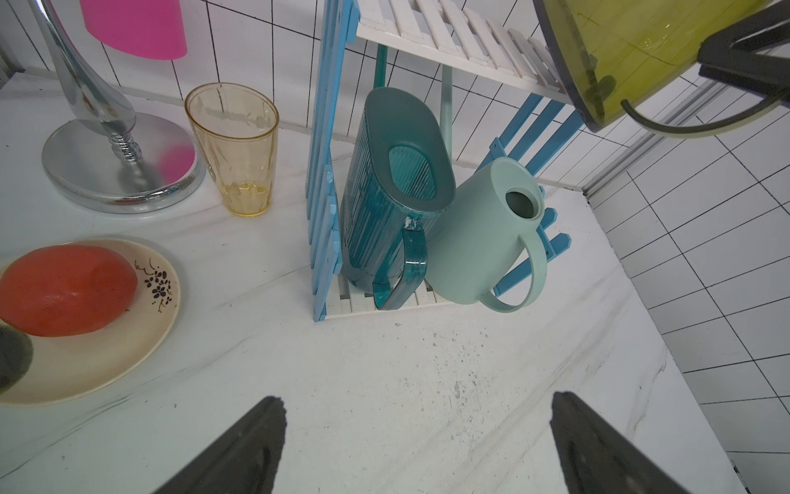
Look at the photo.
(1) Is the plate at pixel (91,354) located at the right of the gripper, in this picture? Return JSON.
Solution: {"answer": false}
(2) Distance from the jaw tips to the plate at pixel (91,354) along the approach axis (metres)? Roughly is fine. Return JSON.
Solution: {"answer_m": 0.13}
